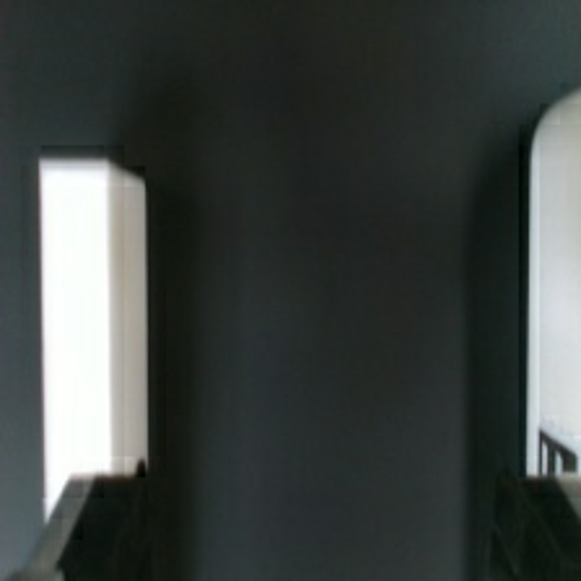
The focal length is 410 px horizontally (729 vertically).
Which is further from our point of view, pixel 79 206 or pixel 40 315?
pixel 40 315

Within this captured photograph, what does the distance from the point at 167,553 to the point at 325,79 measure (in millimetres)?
117

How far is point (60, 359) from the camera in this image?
126 mm

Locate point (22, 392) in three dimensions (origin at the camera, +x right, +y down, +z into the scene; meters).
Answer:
(-0.102, 0.023, 0.154)

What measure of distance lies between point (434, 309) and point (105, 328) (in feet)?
0.374

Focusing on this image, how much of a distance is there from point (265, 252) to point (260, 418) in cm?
3.5

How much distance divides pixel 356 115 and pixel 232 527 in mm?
99

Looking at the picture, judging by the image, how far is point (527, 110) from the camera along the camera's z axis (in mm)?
152

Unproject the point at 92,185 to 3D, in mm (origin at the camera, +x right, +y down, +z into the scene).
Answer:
(-60, -17, 122)

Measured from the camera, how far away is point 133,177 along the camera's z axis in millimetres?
149

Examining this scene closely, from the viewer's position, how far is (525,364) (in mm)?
153

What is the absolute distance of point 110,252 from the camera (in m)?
0.126

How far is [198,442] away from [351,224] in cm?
7.4

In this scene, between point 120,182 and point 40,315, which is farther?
point 40,315

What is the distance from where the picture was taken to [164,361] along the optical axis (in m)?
0.154

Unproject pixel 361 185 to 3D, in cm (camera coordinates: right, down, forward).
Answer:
(2.5, -2.1, 15.3)

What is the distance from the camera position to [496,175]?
0.500 ft

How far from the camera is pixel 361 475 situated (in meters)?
0.156

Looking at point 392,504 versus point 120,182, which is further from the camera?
point 392,504

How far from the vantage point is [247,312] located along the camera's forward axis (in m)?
0.154

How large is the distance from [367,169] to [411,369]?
0.149 feet
